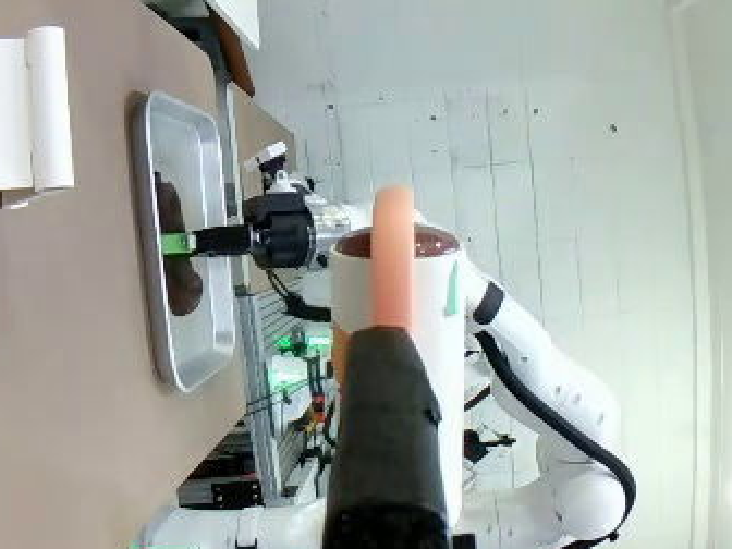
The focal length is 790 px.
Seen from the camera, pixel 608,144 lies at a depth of 3830mm.
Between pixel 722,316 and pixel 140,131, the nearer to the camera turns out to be pixel 140,131.
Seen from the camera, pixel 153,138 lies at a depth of 929mm.
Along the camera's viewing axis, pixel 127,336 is 787mm out.
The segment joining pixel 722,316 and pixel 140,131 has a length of 3467mm.
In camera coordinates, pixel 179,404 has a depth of 931mm.
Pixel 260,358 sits 2219mm from the camera.
